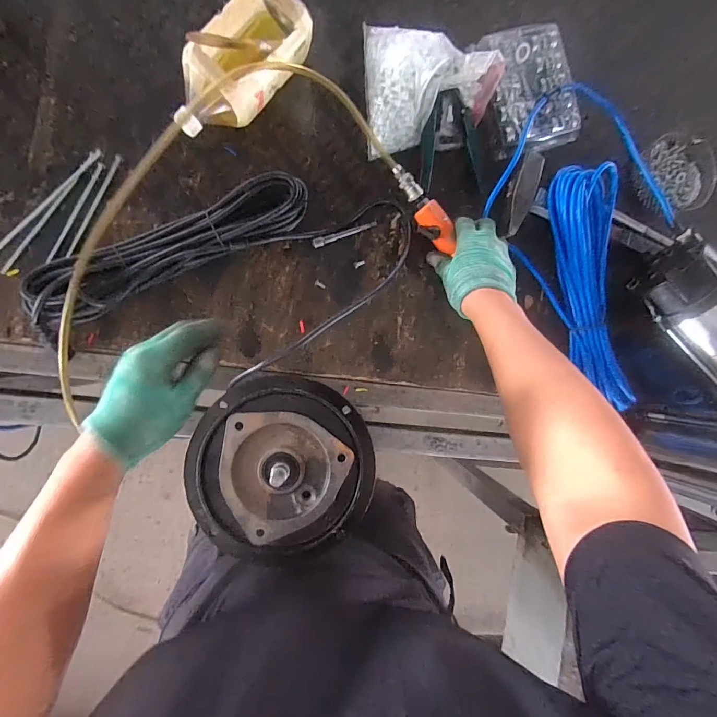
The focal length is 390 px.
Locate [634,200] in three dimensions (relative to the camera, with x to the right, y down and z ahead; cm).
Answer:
(45.6, -26.1, 64.0)

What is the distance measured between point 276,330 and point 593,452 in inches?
15.89

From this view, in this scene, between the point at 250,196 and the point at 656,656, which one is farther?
the point at 250,196

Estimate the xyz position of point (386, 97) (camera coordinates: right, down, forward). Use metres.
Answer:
(0.039, -0.357, 0.530)

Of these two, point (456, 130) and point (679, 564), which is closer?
point (679, 564)

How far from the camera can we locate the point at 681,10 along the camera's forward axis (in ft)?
2.088

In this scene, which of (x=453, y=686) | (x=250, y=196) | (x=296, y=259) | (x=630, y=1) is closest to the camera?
(x=453, y=686)

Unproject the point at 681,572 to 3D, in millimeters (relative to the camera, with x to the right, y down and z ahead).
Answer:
(195, 129, 233)

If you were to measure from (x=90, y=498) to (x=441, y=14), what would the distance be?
0.775 meters

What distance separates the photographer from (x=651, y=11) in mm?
635

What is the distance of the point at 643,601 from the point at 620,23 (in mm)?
840

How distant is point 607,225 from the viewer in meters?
0.567

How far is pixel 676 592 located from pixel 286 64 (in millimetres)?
624

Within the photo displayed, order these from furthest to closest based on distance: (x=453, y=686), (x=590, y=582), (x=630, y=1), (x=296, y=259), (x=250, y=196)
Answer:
(x=630, y=1), (x=296, y=259), (x=250, y=196), (x=590, y=582), (x=453, y=686)

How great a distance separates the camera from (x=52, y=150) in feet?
1.637

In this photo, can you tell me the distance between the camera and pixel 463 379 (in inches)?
23.43

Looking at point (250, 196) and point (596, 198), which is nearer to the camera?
point (250, 196)

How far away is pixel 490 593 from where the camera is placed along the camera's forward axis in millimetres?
1502

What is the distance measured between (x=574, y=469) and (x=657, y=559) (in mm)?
85

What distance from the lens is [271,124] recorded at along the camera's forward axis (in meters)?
0.544

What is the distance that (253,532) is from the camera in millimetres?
292

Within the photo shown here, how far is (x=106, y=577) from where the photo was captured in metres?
1.268

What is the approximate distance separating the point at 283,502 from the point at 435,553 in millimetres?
1364
